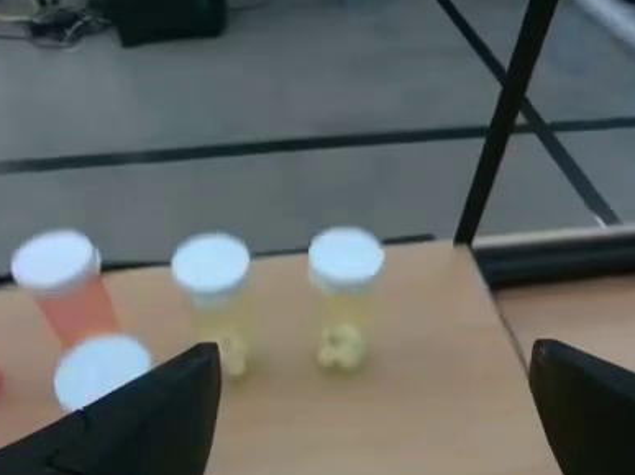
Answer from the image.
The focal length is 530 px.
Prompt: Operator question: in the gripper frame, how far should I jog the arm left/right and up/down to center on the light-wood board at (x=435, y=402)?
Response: 34mm to the right, then 68mm down.

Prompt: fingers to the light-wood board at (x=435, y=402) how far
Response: Around 118mm.

